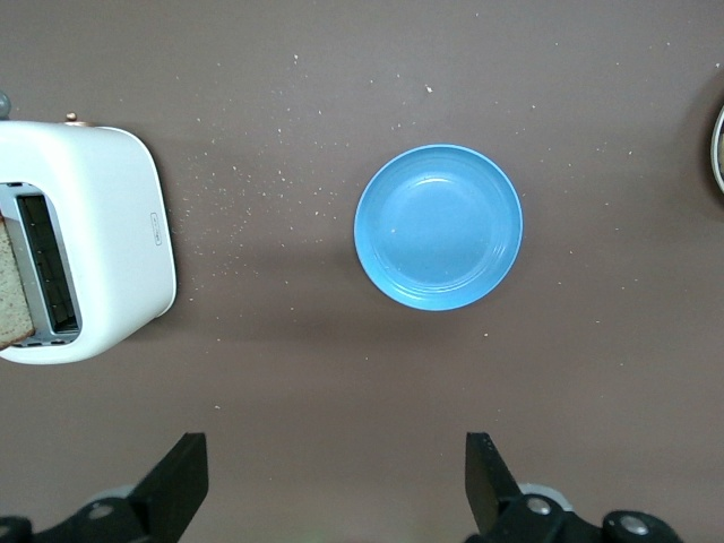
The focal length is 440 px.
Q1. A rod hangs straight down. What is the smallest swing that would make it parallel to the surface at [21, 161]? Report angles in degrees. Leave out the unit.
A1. 88

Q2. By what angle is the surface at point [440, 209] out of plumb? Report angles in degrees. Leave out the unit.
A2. 88

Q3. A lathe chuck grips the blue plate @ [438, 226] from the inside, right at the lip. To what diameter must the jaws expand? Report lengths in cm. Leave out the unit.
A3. 18.5

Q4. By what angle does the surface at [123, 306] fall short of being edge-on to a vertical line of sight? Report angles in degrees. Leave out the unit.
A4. 3

